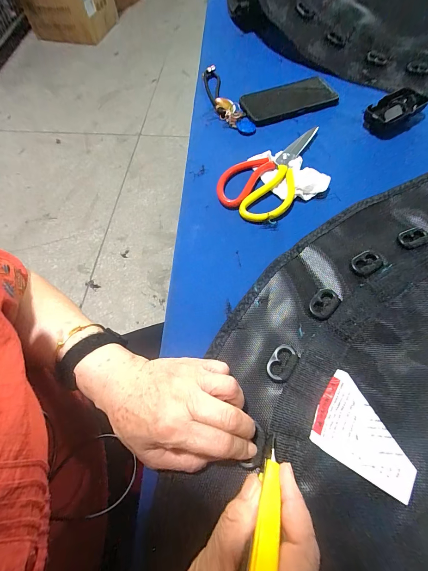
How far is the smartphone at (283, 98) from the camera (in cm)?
48.1
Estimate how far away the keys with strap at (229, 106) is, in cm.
48.7
